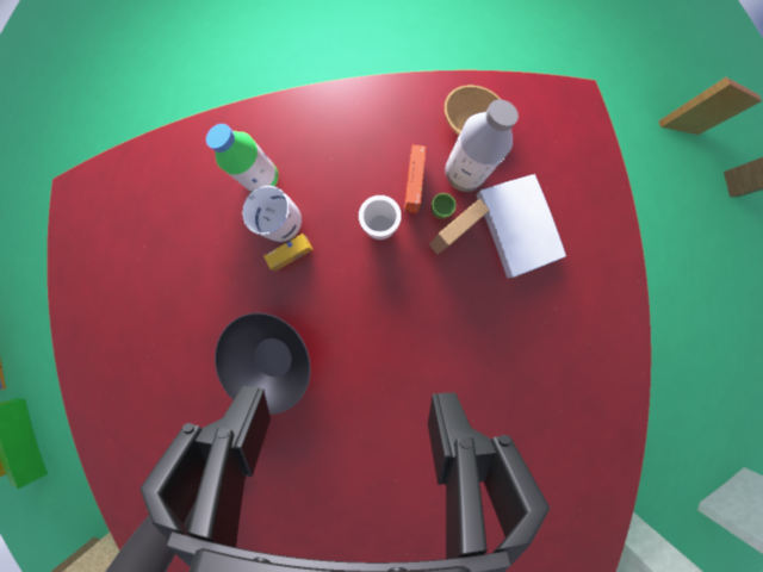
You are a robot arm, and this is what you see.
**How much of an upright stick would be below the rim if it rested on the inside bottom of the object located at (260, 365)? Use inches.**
2 inches.

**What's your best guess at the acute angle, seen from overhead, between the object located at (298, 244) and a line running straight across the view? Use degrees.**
28 deg.

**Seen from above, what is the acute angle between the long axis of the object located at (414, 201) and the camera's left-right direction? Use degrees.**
83 deg.

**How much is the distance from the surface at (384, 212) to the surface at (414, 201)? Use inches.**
2 inches.

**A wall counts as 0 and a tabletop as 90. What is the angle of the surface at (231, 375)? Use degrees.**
33 deg.

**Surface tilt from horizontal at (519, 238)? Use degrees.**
0 deg.

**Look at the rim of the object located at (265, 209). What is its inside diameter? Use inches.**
2 inches.

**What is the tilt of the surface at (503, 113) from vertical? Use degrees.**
90 deg.

